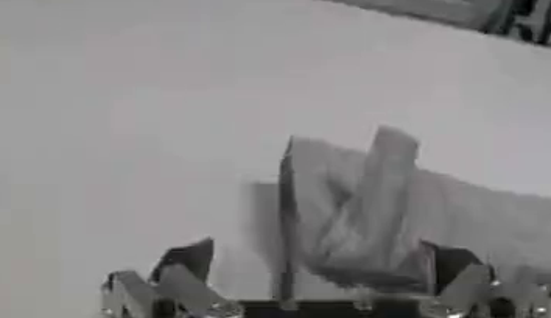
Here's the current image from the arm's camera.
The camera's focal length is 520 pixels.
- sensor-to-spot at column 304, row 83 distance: 40.8 cm
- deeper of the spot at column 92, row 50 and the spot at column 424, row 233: the spot at column 92, row 50
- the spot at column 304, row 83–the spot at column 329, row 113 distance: 4.8 cm
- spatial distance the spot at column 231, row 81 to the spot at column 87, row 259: 19.8 cm
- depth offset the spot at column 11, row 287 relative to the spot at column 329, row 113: -16.5 cm
